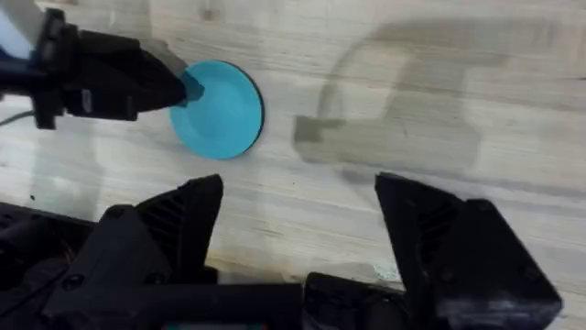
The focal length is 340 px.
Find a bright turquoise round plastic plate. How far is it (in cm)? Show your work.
Position in the image: (216, 122)
Endpoints: (204, 156), (233, 65)
Size in pixels = √((233 - 204)² + (156 - 65)²) = 96 px
Actual size ≈ 11.4 cm
Depth = focal length · actual size / size in pixels = 340 · 11.4 / 96 = 40.4 cm
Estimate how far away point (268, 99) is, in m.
0.382
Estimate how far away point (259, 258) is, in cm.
44.5
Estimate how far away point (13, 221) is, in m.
0.484
